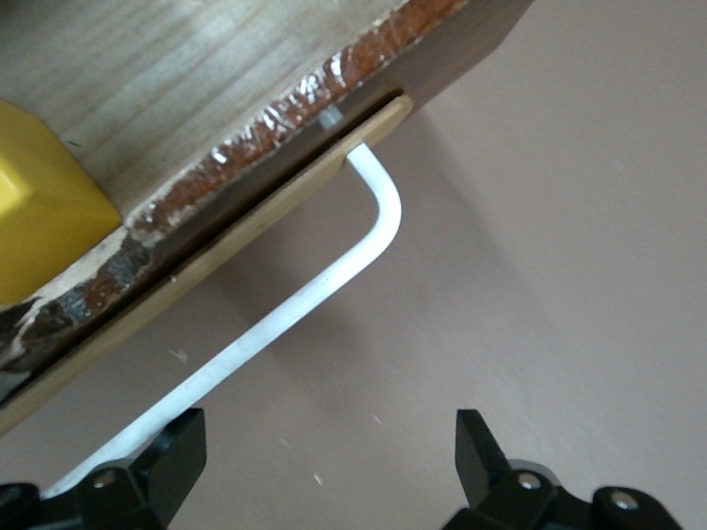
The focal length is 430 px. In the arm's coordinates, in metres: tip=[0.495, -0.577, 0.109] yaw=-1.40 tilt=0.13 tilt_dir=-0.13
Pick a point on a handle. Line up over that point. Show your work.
Handle: at (276, 316)
Going straight down, the gripper lands at: (335, 371)
Error right in the image ≈ -0.014 m
Error up in the image ≈ 0.047 m
Image right, in the arm's axes = (cos(yaw), sin(yaw)) = (cos(-1.40), sin(-1.40)) = (0.170, -0.985)
Image up, in the arm's axes = (-sin(yaw), cos(yaw)) = (0.985, 0.170)
Move = error right × image right + error up × image up = -0.014 × (0.170, -0.985) + 0.047 × (0.985, 0.170) = (0.044, 0.022) m
New position = tip + move = (0.495, -0.577) + (0.044, 0.022) = (0.539, -0.555) m
Distance to move = √(0.044² + 0.022²) = 0.049 m
Lined up before moving (within 0.02 m)? 0.049 ≥ 0.02, so no
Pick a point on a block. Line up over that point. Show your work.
Block: at (38, 211)
Going straight down, the gripper lands at: (335, 371)
Error right in the image ≈ -0.091 m
Error up in the image ≈ 0.082 m
Image right, in the arm's axes = (cos(yaw), sin(yaw)) = (cos(-1.40), sin(-1.40)) = (0.170, -0.985)
Image up, in the arm's axes = (-sin(yaw), cos(yaw)) = (0.985, 0.170)
Move = error right × image right + error up × image up = -0.091 × (0.170, -0.985) + 0.082 × (0.985, 0.170) = (0.065, 0.104) m
New position = tip + move = (0.495, -0.577) + (0.065, 0.104) = (0.560, -0.473) m
Distance to move = √(0.065² + 0.104²) = 0.123 m
Lined up before moving (within 0.02 m)? 0.123 ≥ 0.02, so no
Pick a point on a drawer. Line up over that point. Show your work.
Drawer: at (167, 89)
Going straight down, the gripper lands at: (335, 371)
Error right in the image ≈ -0.075 m
Error up in the image ≈ 0.151 m
Image right, in the arm's axes = (cos(yaw), sin(yaw)) = (cos(-1.40), sin(-1.40)) = (0.170, -0.985)
Image up, in the arm's axes = (-sin(yaw), cos(yaw)) = (0.985, 0.170)
Move = error right × image right + error up × image up = -0.075 × (0.170, -0.985) + 0.151 × (0.985, 0.170) = (0.136, 0.100) m
New position = tip + move = (0.495, -0.577) + (0.136, 0.100) = (0.631, -0.477) m
Distance to move = √(0.136² + 0.100²) = 0.169 m
Lined up before moving (within 0.02 m)? 0.169 ≥ 0.02, so no
